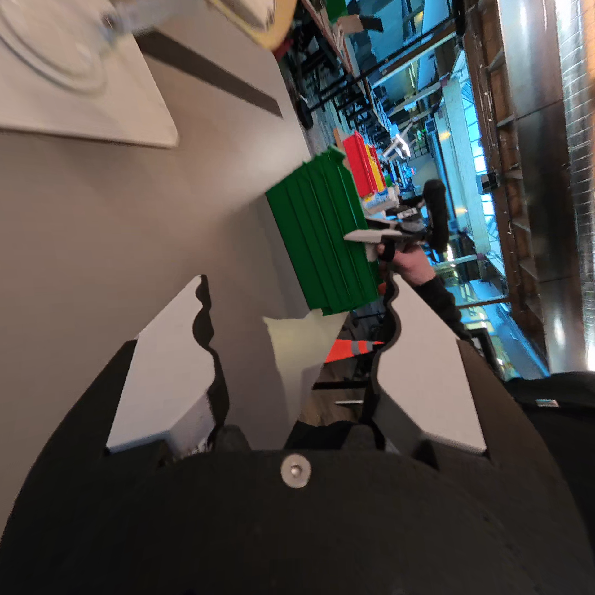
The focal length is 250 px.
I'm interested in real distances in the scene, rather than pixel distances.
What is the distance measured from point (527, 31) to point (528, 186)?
1.713 m

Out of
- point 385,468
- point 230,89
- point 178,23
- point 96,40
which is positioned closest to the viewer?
point 385,468

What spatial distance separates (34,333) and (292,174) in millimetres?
415

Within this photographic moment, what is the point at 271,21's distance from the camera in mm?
242

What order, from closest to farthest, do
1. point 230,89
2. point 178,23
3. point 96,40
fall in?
1. point 96,40
2. point 178,23
3. point 230,89

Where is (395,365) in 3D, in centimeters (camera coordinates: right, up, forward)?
(3.0, -2.1, 7.6)

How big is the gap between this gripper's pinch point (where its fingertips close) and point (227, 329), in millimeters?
225

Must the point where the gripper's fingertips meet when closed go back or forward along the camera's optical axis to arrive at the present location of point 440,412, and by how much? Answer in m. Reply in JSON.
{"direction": "back", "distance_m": 0.088}

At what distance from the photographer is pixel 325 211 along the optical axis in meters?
0.458

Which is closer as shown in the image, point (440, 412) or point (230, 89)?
point (440, 412)

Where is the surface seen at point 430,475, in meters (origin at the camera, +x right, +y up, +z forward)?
(0.026, -0.035, 0.048)

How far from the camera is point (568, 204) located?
3.234 metres

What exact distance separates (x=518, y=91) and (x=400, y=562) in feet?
15.996

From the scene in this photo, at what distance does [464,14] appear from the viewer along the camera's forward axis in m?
2.570

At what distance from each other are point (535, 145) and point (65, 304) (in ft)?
15.974

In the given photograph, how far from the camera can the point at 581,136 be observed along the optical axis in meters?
2.628

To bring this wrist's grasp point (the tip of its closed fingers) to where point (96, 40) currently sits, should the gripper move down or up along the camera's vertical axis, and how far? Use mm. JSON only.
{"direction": "up", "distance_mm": 258}

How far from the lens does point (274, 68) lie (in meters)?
0.695

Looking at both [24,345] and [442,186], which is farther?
[442,186]

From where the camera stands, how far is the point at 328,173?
43.4cm

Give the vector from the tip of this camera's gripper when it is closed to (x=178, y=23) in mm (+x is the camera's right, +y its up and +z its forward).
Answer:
(-188, 419, 245)

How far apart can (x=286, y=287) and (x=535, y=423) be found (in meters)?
0.389

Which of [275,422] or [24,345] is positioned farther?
[275,422]

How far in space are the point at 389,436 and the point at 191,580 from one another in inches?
2.15

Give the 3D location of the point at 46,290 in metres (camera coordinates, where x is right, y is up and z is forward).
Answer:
(-0.198, 0.005, 0.197)

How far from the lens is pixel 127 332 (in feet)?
0.784

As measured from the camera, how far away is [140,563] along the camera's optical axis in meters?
0.039
